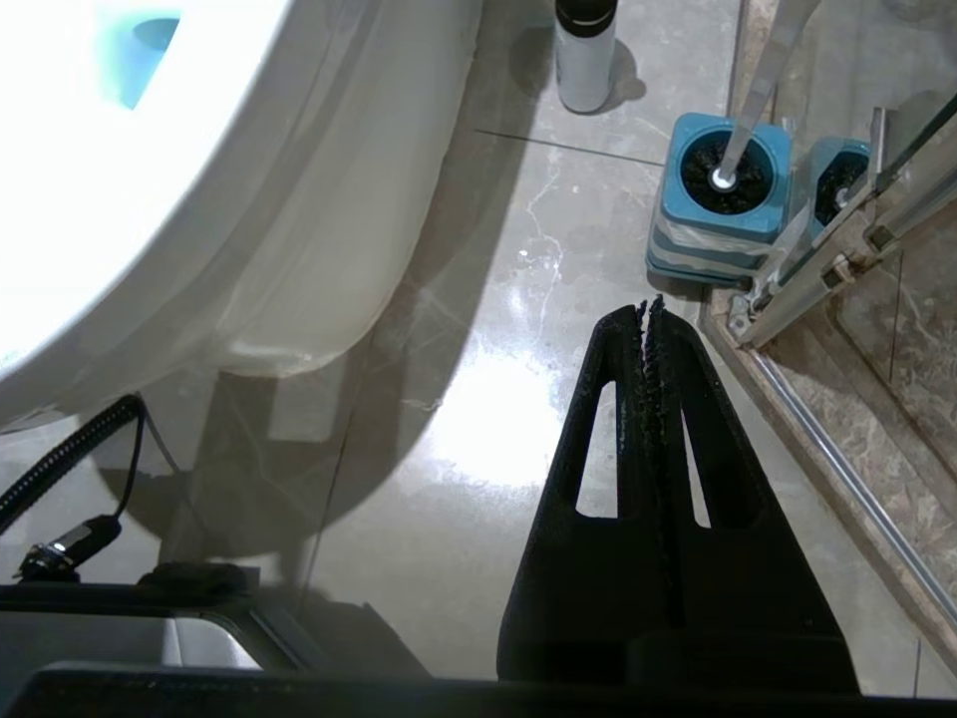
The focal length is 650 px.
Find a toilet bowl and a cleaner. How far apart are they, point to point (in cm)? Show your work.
Toilet bowl: at (191, 143), depth: about 28.6 cm
Cleaner: at (581, 83), depth: about 68.2 cm
Offset in the image plane: about 26.3 cm
Depth offset = 68.2 - 28.6 = 39.6 cm
Straight-line distance = sqrt(offset in the image plane^2 + depth offset^2) = sqrt(26.3^2 + 39.6^2) = 47.5 cm
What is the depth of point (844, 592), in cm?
62.2
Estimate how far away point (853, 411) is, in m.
0.612
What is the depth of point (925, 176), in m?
0.309
